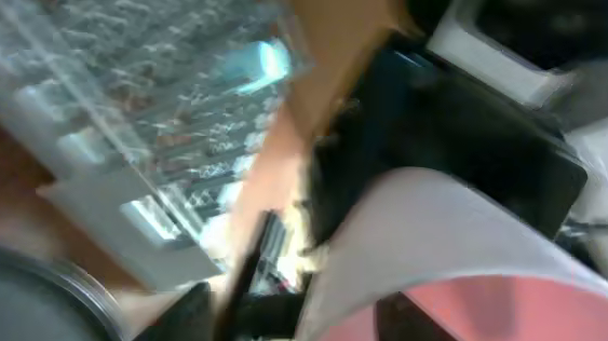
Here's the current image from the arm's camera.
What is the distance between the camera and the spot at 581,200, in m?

Estimated at 0.142 m.

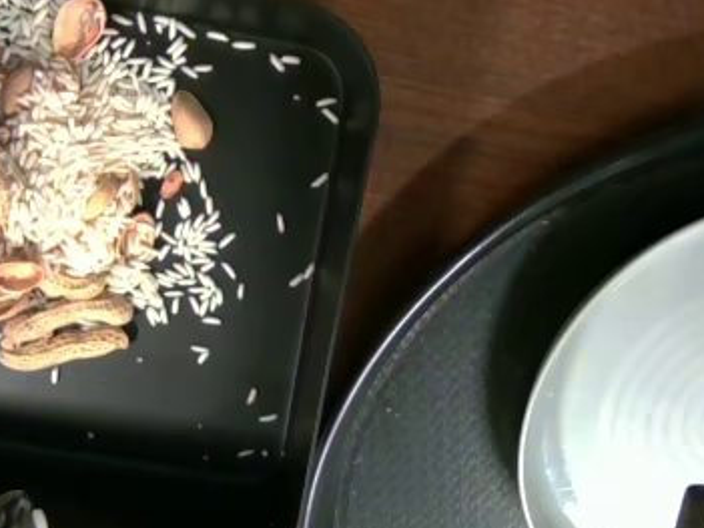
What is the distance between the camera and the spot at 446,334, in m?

Estimated at 0.244 m.

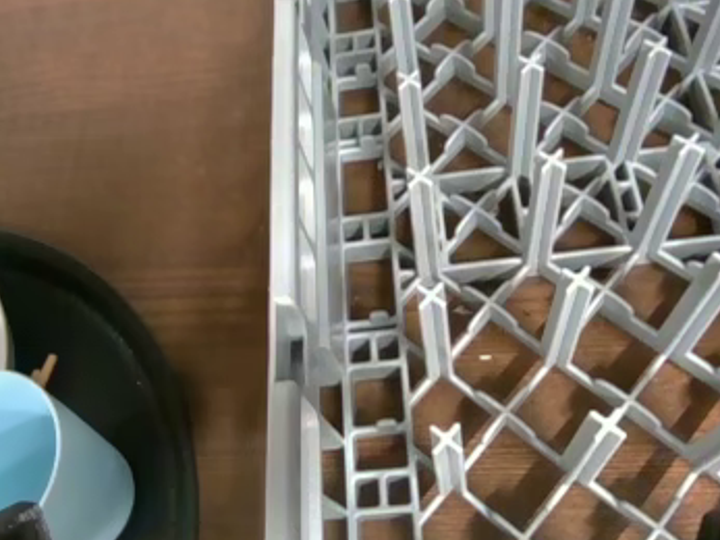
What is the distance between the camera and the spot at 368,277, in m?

Estimated at 0.356 m.

